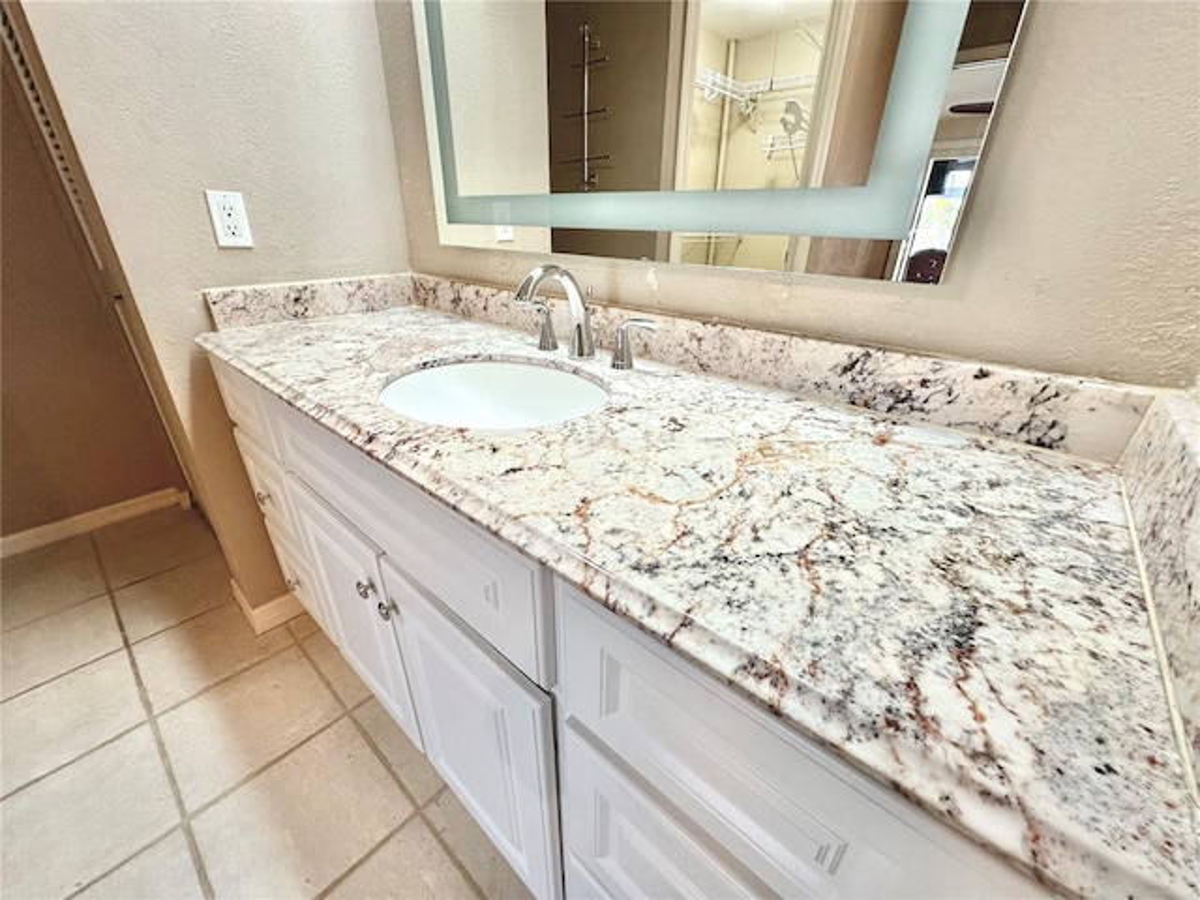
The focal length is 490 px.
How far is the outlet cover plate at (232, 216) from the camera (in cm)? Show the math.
Opposite edges: (223, 190), (235, 248)
Real size ~ 12.9 cm
Apparent size = sqrt((235 - 223)**2 + (248 - 190)**2) = 59 px
Depth = focal length * real size / apparent size = 490 * 12.9 / 59 = 107.1 cm
